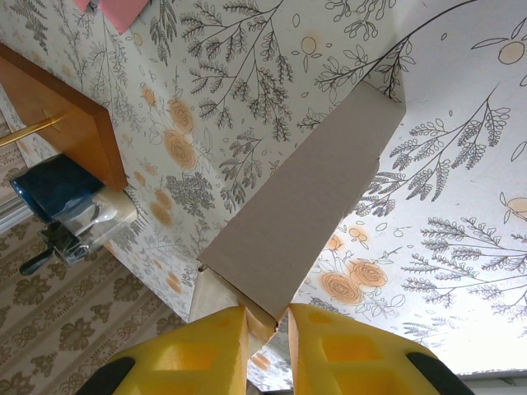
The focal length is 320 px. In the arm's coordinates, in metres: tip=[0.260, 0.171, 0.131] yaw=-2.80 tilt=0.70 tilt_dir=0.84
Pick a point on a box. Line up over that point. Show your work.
Box: at (305, 206)
Spot straight below the gripper: (270, 319)
Offset right in the picture ~ -0.011 m (as if seen from straight overhead; perspective puts the point's pixel right of the landing spot)
Offset up in the picture ~ 0.012 m
Picture right, in the arm's axes = (cos(yaw), sin(yaw)) = (cos(-2.80), sin(-2.80)) = (-0.942, -0.335)
Picture up, in the arm's axes = (-sin(yaw), cos(yaw)) = (0.335, -0.942)
Move = offset right * picture right + offset up * picture up = -0.011 * (-0.942, -0.335) + 0.012 * (0.335, -0.942) = (0.014, -0.008) m
Target = tip + move = (0.260, 0.171) + (0.014, -0.008) = (0.274, 0.163) m
Length of the move = sqrt(0.014**2 + (-0.008)**2) = 0.016 m
Lined up to begin with (within 0.02 m)? 0.016 < 0.02, so yes
